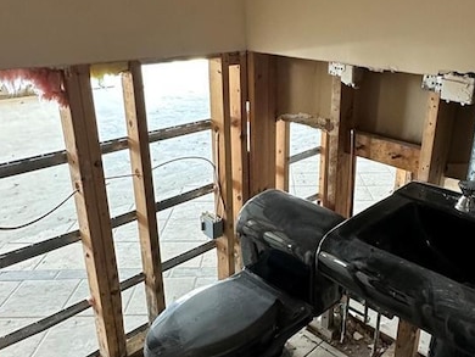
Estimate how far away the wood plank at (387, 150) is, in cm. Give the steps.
Endpoints: (354, 145), (419, 160)
True size ≈ 28.9 cm
Size in the image = √((419 − 354)² + (160 − 145)²) = 67 px
Focal length ≈ 430 px
Depth = focal length × true size / size in the image = 430 × 28.9 / 67 = 185.5 cm
